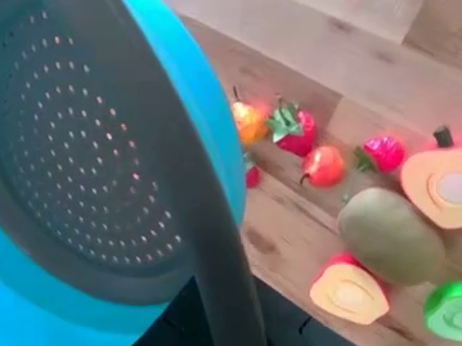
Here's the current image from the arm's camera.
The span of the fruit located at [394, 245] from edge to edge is 2 in.
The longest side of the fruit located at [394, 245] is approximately 3 in.
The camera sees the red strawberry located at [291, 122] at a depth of 12 in.
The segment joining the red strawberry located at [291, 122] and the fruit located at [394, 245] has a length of 4 in.
